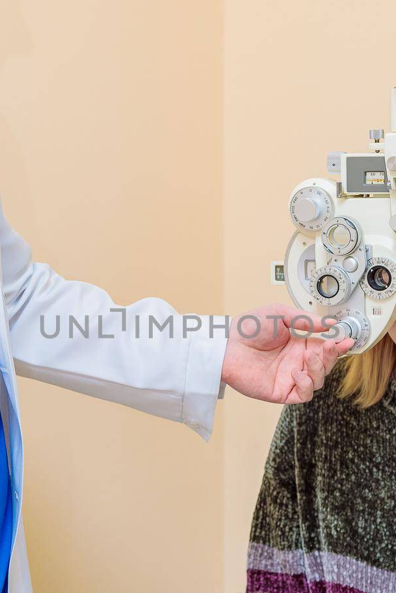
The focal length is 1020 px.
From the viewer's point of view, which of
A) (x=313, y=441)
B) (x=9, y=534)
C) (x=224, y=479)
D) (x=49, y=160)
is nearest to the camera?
(x=9, y=534)

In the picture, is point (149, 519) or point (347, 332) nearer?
point (347, 332)

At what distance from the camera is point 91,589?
1.93m

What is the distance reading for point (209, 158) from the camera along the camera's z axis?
2118mm

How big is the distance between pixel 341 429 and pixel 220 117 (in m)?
0.90

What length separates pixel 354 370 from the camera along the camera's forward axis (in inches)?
56.6

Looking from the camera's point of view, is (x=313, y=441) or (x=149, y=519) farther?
(x=149, y=519)

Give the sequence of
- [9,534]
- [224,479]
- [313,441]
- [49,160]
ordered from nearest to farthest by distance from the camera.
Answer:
[9,534], [313,441], [49,160], [224,479]

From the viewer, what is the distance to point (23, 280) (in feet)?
4.50

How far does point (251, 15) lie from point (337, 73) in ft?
0.88

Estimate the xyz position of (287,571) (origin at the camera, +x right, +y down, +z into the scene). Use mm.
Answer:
(130, 398, 1471)

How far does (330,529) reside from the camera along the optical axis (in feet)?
4.73

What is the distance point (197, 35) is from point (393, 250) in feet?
3.21

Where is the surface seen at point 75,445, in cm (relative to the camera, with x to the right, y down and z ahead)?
(-23, 27, 188)

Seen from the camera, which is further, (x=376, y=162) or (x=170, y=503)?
(x=170, y=503)

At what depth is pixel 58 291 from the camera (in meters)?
1.38

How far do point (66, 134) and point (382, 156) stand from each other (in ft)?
2.43

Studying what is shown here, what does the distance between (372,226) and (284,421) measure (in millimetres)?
381

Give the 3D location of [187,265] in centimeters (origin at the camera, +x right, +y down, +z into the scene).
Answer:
(-2, -6, 209)

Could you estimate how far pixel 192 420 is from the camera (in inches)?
53.9

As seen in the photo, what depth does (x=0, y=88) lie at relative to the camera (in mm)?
1690

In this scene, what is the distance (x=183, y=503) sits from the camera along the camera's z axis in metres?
2.12

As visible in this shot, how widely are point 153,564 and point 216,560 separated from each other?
0.20 meters
